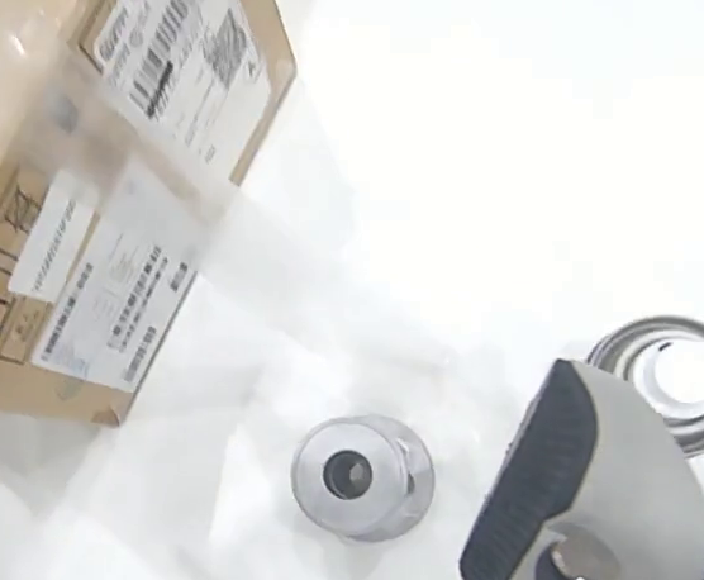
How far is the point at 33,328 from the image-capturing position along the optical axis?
232 millimetres

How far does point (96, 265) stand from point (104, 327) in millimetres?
38

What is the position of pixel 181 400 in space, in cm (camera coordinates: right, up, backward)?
(-9.6, -6.6, -32.8)

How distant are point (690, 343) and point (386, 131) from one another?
207 mm

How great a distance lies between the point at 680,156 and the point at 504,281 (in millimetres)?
100

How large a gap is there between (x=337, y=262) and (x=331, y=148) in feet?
0.22

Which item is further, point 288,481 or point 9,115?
point 288,481

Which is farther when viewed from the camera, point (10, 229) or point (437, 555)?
point (437, 555)

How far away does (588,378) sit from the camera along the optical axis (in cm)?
10.1

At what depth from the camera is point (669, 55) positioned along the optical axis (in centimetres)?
32.7

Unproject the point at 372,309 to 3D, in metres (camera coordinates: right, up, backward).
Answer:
(0.009, -0.014, -0.321)

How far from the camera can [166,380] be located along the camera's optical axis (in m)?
0.33

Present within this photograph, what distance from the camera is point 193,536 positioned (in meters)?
0.31

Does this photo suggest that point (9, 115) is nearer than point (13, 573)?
Yes

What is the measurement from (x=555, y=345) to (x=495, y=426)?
0.154 feet

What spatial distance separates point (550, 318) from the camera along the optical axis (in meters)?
0.30

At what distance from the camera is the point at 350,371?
314 mm

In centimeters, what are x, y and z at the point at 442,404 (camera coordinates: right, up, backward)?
(4.2, -5.9, -30.1)

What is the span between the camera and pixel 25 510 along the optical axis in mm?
329

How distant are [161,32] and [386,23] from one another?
0.547 feet

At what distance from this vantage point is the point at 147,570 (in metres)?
0.31
